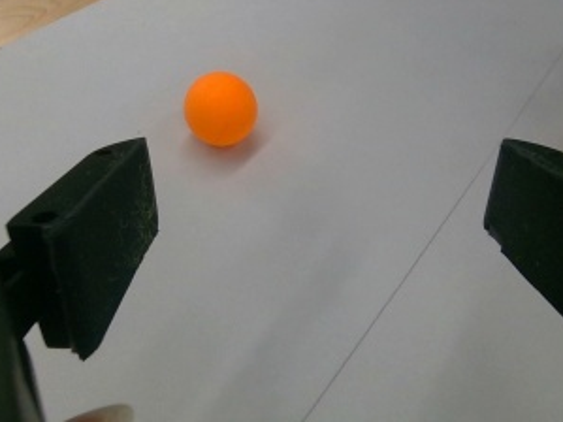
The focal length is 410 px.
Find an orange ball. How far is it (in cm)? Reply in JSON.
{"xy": [219, 98], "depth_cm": 20.8}
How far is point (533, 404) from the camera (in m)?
0.167
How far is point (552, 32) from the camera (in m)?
0.326
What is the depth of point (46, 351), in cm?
16.7
